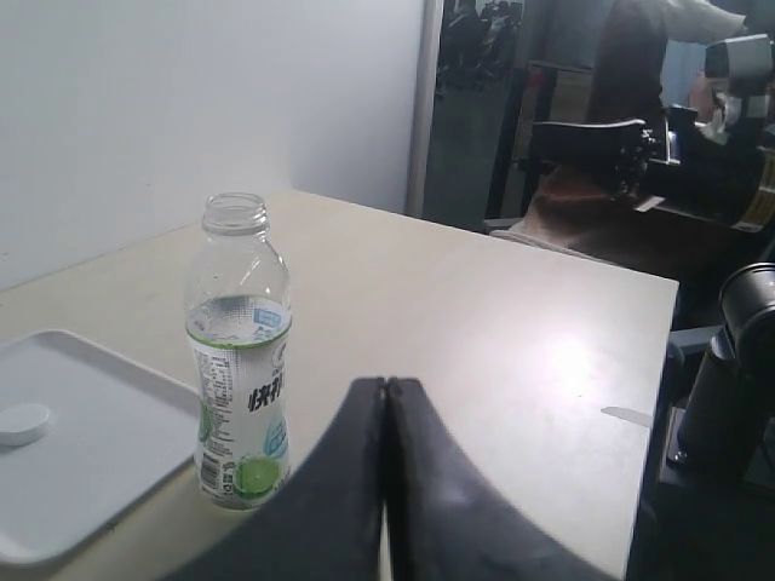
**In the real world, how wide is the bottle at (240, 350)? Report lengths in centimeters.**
Approximately 6 centimeters

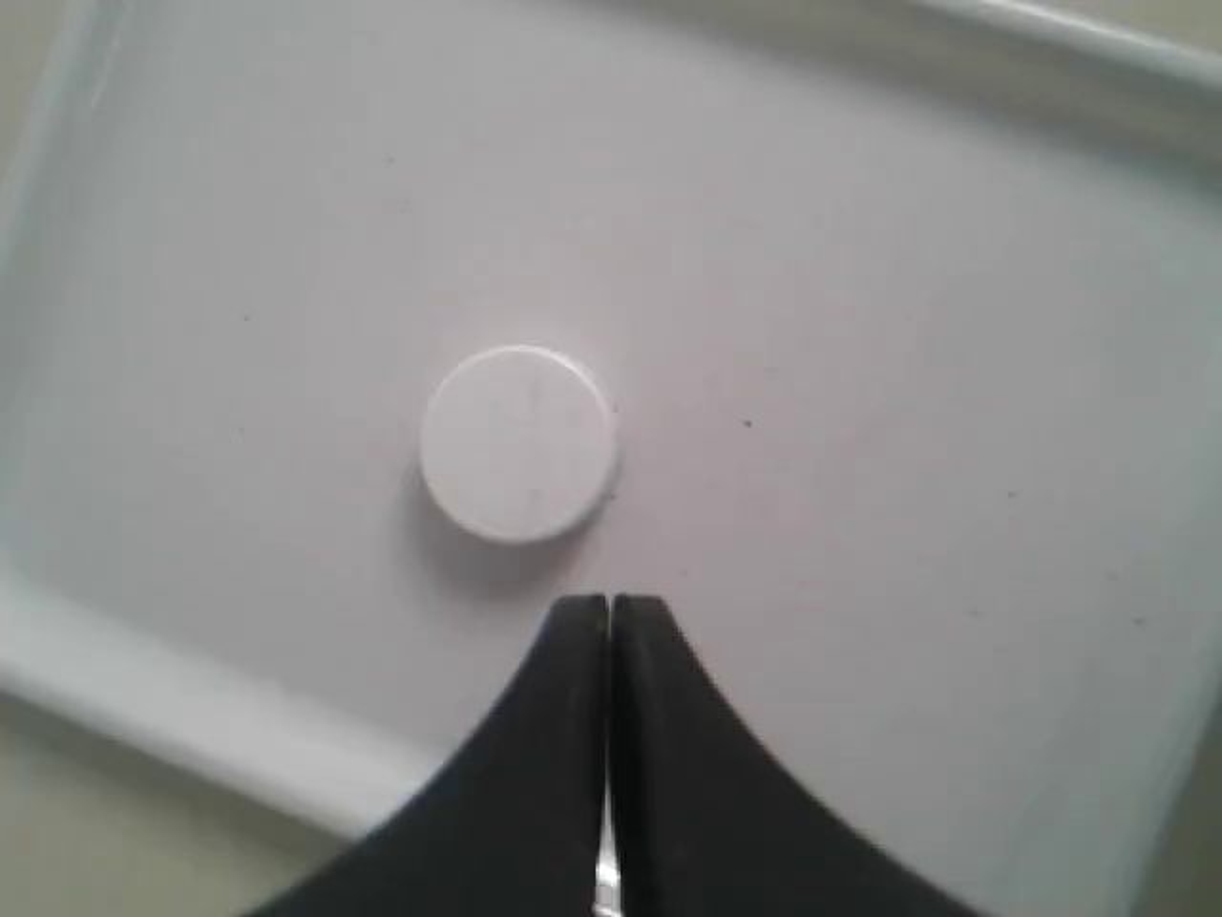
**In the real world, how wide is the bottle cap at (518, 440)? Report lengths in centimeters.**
Approximately 4 centimeters

